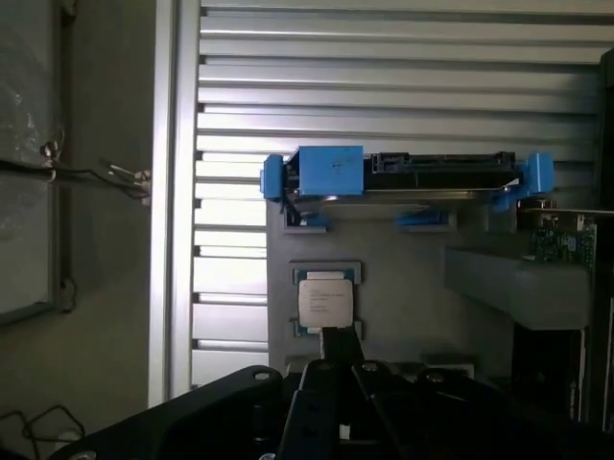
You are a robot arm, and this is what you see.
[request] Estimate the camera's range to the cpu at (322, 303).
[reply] About 293 millimetres from the camera.
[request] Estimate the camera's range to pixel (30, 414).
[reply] About 1163 millimetres from the camera.
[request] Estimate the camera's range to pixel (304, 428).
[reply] About 77 millimetres from the camera.
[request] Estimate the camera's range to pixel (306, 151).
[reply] About 154 millimetres from the camera.
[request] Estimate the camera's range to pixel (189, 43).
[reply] About 313 millimetres from the camera.
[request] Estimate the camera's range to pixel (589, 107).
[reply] About 306 millimetres from the camera.
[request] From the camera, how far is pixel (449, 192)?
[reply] It's roughly 159 millimetres from the lens.
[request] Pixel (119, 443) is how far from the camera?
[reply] Approximately 75 millimetres.
